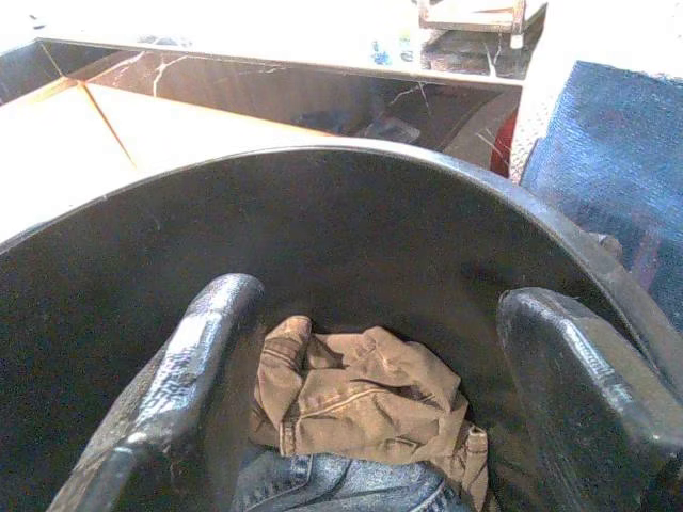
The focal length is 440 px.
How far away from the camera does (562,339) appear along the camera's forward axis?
0.247ft

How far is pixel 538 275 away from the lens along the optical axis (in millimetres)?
157

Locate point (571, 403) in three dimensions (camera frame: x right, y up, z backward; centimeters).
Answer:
(3.7, -2.5, -7.2)

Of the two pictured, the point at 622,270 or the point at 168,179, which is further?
the point at 168,179

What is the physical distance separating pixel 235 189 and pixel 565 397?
0.213 metres

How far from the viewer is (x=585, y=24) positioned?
0.251 meters

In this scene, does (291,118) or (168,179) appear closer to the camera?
(168,179)

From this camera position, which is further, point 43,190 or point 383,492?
point 43,190

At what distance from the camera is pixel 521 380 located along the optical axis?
0.096 meters

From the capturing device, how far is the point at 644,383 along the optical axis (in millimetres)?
63

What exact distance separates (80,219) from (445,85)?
34.4 cm

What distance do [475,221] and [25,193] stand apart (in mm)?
1052

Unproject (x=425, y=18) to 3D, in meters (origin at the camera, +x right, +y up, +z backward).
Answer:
(0.080, 0.242, -0.450)

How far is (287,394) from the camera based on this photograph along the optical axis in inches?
11.11

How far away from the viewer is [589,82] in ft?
0.874

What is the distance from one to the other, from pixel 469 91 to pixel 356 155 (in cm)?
25.4

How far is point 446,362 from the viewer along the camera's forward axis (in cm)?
26.7
